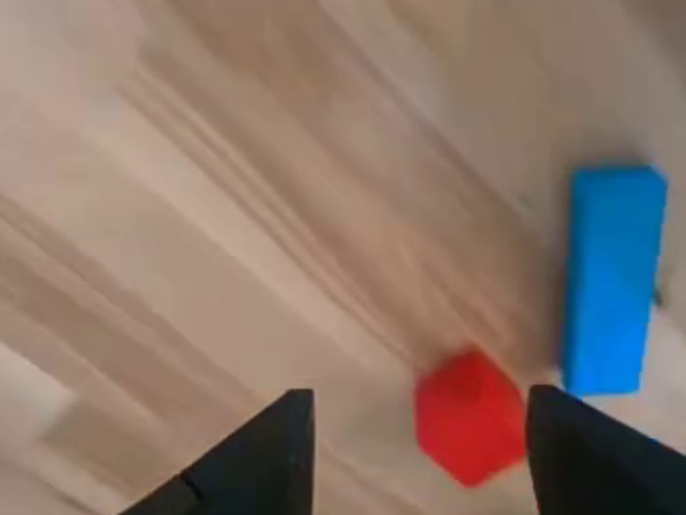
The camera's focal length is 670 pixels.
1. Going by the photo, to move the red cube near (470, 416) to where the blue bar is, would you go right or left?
right
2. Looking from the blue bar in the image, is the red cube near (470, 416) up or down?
down
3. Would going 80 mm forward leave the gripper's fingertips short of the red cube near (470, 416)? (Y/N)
Y
